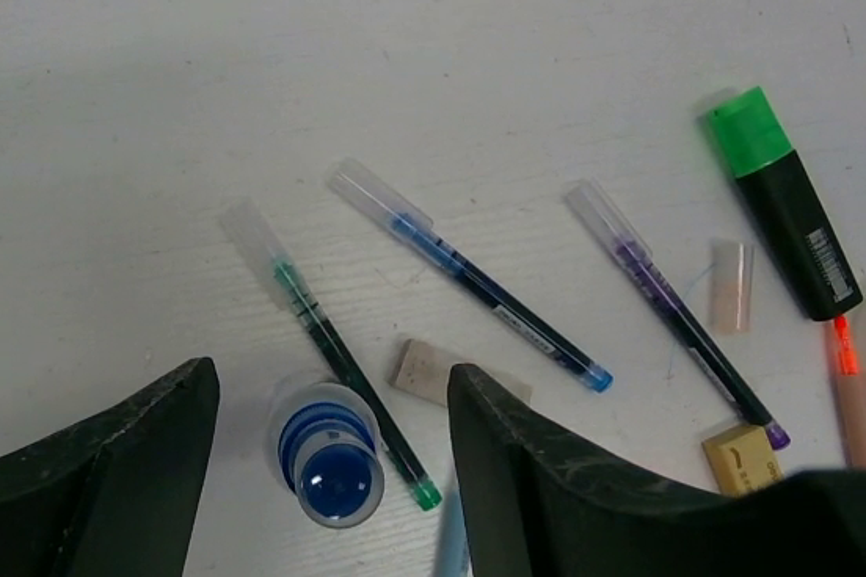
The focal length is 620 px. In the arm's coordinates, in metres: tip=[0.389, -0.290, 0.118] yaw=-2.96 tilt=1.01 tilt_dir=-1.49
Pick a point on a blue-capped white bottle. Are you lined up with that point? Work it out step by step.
Blue-capped white bottle: at (323, 427)
Going straight down, the gripper lands at: (302, 378)
Offset right in the image ≈ -0.003 m
Offset up in the image ≈ -0.012 m
Image right, in the arm's axes = (cos(yaw), sin(yaw)) = (cos(-2.96), sin(-2.96)) = (-0.984, -0.181)
Image up, in the arm's axes = (-sin(yaw), cos(yaw)) = (0.181, -0.984)
Move = offset right × image right + offset up × image up = -0.003 × (-0.984, -0.181) + (-0.012) × (0.181, -0.984) = (0.001, 0.012) m
Goal = tip + move = (0.389, -0.290) + (0.001, 0.012) = (0.390, -0.278) m
Distance to move = √(0.001² + 0.012²) = 0.012 m
Lined up (within 0.02 m)? 0.012 < 0.02, so yes
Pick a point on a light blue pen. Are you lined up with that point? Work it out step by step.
Light blue pen: at (355, 182)
Going straight down, the gripper lands at: (302, 378)
Offset right in the image ≈ 0.020 m
Offset up in the image ≈ 0.080 m
Image right, in the arm's axes = (cos(yaw), sin(yaw)) = (cos(-2.96), sin(-2.96)) = (-0.984, -0.181)
Image up, in the arm's axes = (-sin(yaw), cos(yaw)) = (0.181, -0.984)
Move = offset right × image right + offset up × image up = 0.020 × (-0.984, -0.181) + 0.080 × (0.181, -0.984) = (-0.005, -0.082) m
Goal = tip + move = (0.389, -0.290) + (-0.005, -0.082) = (0.384, -0.372) m
Distance to move = √((-0.005)² + (-0.082)²) = 0.082 m
Lined up (within 0.02 m)? 0.082 ≥ 0.02, so no
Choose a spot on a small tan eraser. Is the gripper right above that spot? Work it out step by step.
Small tan eraser: at (738, 453)
Going straight down, the gripper lands at: (302, 378)
Offset right in the image ≈ 0.177 m
Offset up in the image ≈ -0.032 m
Image right, in the arm's axes = (cos(yaw), sin(yaw)) = (cos(-2.96), sin(-2.96)) = (-0.984, -0.181)
Image up, in the arm's axes = (-sin(yaw), cos(yaw)) = (0.181, -0.984)
Move = offset right × image right + offset up × image up = 0.177 × (-0.984, -0.181) + (-0.032) × (0.181, -0.984) = (-0.180, -0.001) m
Goal = tip + move = (0.389, -0.290) + (-0.180, -0.001) = (0.209, -0.291) m
Distance to move = √((-0.180)² + (-0.001)²) = 0.180 m
Lined up (within 0.02 m)? 0.180 ≥ 0.02, so no
